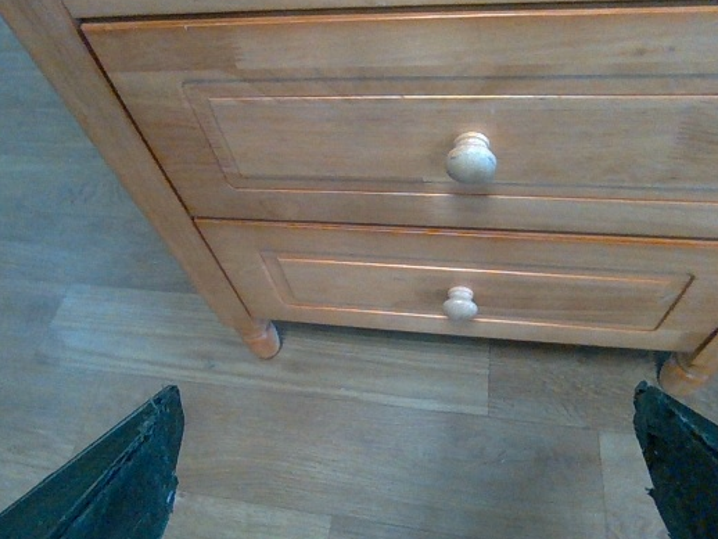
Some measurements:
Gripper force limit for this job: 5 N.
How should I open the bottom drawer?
Grip its round knob firmly and pull it straight out, slowly and gently.
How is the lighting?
The lighting is soft and fairly dim, with a cool bluish tint towards the left.
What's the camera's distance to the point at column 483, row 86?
Close to 0.25 m.
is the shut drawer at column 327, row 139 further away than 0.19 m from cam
yes
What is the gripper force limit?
The gripper force limit is 5 N.
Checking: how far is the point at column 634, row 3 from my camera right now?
The camera is 0.21 m from the point at column 634, row 3.
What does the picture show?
A wooden chest of drawers with round knobs stands on a wood-look floor, with dark gripper fingers at the lower corners.
